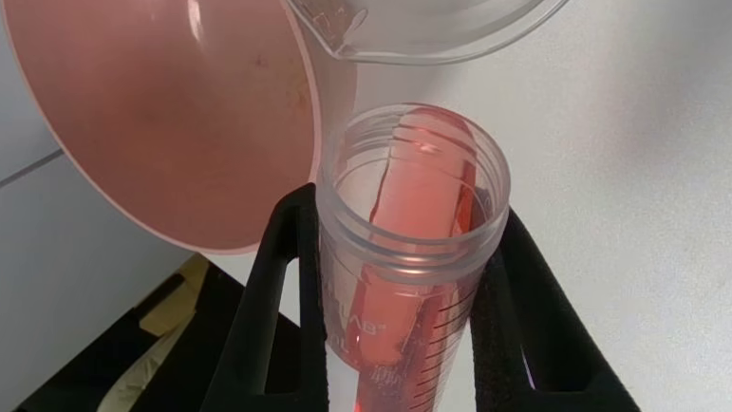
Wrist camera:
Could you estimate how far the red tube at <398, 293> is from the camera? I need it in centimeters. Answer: About 10.3 cm from the camera.
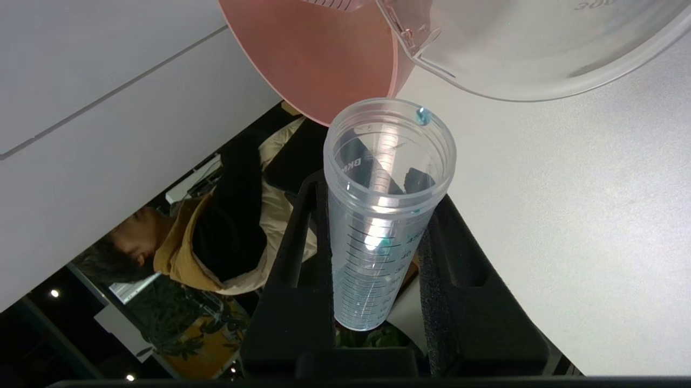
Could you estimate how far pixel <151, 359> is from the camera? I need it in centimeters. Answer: About 262.0 cm from the camera.
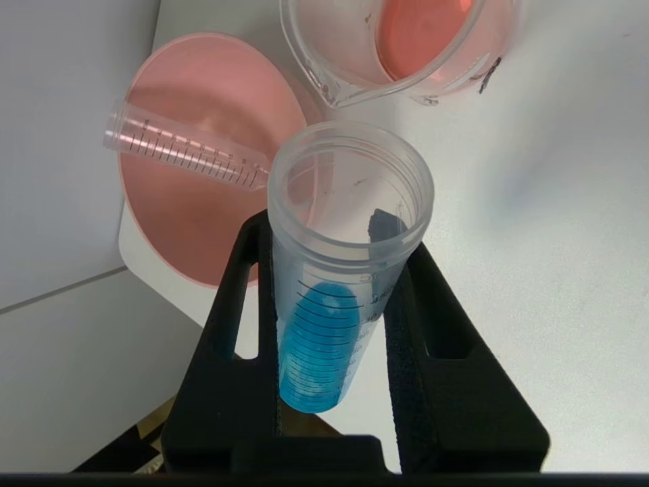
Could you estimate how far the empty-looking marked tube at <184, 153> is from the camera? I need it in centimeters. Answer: About 26.4 cm from the camera.
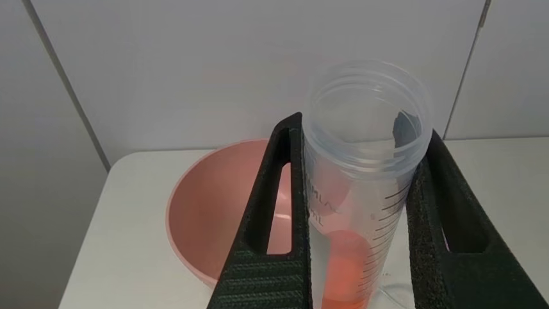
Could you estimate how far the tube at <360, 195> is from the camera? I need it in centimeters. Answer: About 10.4 cm from the camera.
